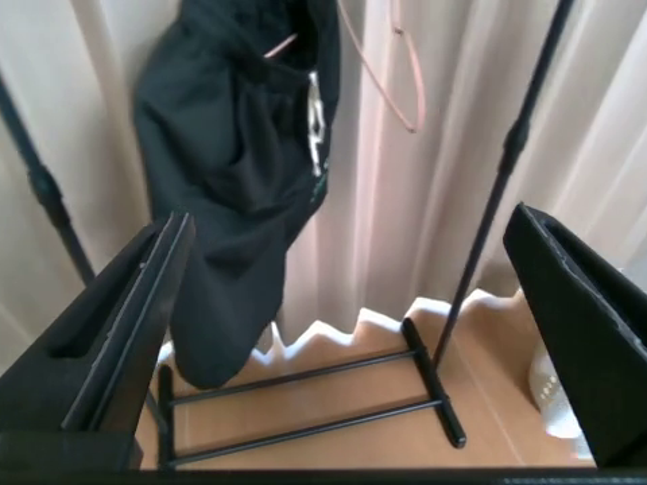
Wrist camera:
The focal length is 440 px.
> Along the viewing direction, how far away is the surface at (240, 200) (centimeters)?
approx. 58 cm
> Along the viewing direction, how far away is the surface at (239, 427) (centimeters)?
approx. 123 cm
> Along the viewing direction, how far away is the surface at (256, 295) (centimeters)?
approx. 72 cm
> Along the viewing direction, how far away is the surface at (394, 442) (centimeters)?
approx. 121 cm
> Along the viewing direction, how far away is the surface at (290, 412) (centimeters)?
approx. 127 cm
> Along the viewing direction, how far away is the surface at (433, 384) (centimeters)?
approx. 131 cm
